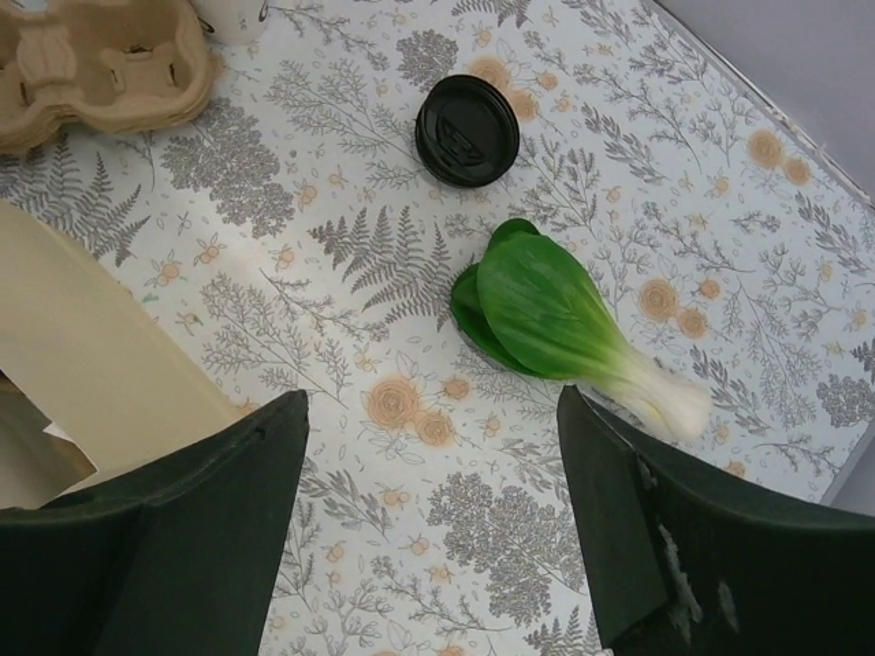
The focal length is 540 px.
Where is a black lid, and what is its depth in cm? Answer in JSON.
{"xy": [466, 122], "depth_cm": 46.6}
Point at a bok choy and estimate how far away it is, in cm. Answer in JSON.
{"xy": [529, 306], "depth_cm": 41.4}
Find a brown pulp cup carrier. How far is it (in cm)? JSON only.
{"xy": [111, 64], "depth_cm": 42.7}
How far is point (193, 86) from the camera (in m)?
0.399
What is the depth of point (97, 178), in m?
0.438
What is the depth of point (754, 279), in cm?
52.1
